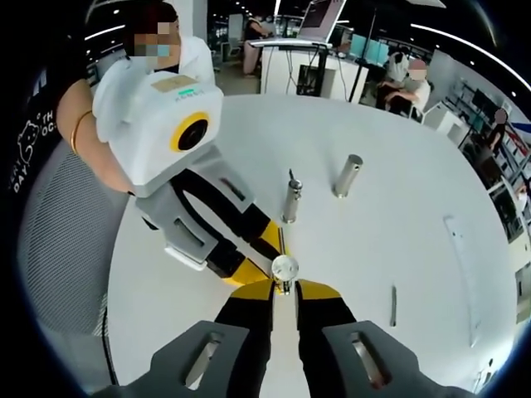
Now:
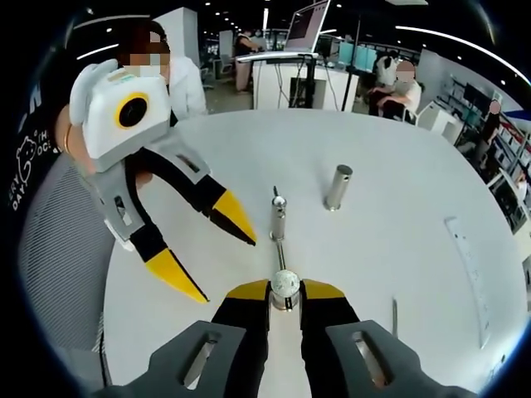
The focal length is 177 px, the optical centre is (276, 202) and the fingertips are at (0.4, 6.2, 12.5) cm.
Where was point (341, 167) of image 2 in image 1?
[352, 157]
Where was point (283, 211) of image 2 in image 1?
[299, 193]
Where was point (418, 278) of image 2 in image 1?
[416, 269]
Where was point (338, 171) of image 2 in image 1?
[349, 160]
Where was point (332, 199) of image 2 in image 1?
[340, 186]
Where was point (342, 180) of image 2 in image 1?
[352, 169]
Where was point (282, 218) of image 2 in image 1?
[297, 200]
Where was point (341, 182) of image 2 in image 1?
[351, 170]
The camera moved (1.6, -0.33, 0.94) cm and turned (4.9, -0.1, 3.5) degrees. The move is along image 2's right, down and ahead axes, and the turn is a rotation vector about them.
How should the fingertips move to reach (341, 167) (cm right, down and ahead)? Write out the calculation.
In image 1: (352, 157)
Lens distortion: small
Corrected for the turn = (352, 157) rotated by (-4.9, 0.1, -3.5) degrees = (349, 168)
Disparity in x = 349 - 341 = 8 px, too small to triangulate
Estimated depth: about 19.2 cm
Right of the camera: about 7.5 cm
Down from the camera: about -4.0 cm
Offset = (right, down, depth) - fingertips = (7.5, -4.0, 19.2) - (0.4, 6.2, 12.5) = (7.1, -10.2, 6.7) cm
Between the fingers? no
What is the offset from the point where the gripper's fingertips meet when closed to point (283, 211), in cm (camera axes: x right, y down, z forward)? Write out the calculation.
In image 1: (299, 193)
Lens distortion: small
Corrected for the turn = (299, 193) rotated by (-4.9, 0.1, -3.5) degrees = (299, 207)
Disparity in x = 299 - 283 = 16 px
Pixels from centre = 299 - 276 = 23 px
Depth = (focal length * move right - pixels from centre * move ahead) / disparity = (177 * 1.6 - 23 * 0.94) / 16 = (283.2 - 21.62) / 16 = 261.58 / 16 = 16.3 cm
Right of the camera = (x - centre x) * depth / focal length = (283 - 276) * 16.3 / 177 = 0.6 cm
Down from the camera = (y - centre y) * depth / focal length = (211 - 202) * 16.3 / 177 = 0.8 cm
Offset = (right, down, depth) - fingertips = (0.6, 0.8, 16.3) - (0.4, 6.2, 12.5) = (0.2, -5.4, 3.8) cm
Between the fingers? no
